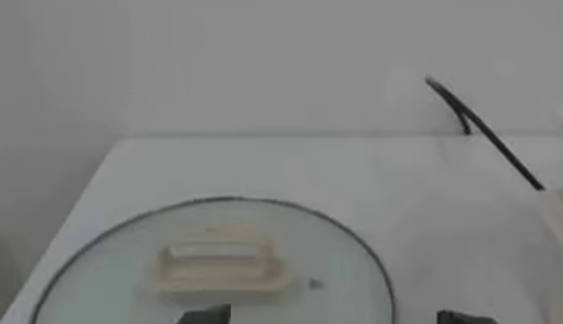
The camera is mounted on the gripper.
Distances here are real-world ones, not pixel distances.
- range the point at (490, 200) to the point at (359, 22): 24.4 centimeters
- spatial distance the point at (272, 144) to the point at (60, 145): 26.6 centimeters
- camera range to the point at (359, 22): 58.6 centimeters
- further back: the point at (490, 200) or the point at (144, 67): the point at (144, 67)
